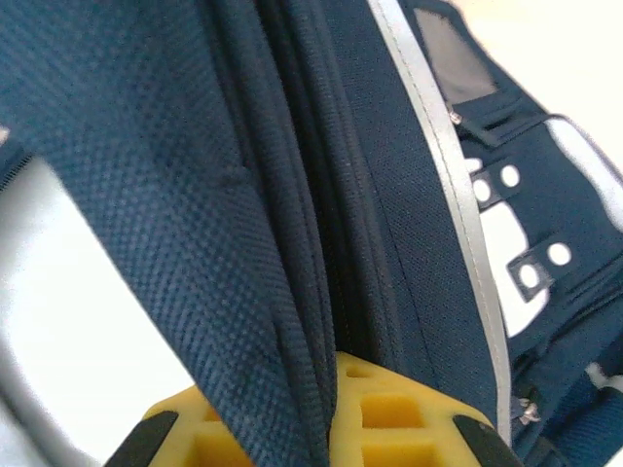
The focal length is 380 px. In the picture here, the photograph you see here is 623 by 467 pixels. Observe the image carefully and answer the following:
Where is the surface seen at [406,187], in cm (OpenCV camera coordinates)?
(3.0, -1.4, 11.9)

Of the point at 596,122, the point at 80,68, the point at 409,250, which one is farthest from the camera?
the point at 596,122

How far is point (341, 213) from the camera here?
9.3cm

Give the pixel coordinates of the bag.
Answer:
(195,194)

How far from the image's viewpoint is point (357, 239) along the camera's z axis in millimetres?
92

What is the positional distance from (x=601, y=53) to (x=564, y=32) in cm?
4.8

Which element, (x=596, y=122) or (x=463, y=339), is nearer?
(x=463, y=339)

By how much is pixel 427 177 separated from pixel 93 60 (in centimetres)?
9.8

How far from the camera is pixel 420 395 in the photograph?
0.07 metres

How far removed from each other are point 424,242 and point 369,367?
5.0cm

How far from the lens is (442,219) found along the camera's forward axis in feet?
0.39

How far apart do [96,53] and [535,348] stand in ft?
0.88

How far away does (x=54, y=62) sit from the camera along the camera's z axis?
1.79 inches

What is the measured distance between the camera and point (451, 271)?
0.12 m

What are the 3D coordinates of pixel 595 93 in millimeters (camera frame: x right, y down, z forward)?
(294, -144, 389)

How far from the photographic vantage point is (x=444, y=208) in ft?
0.39

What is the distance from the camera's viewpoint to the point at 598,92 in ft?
1.28

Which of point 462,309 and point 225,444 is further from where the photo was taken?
point 462,309
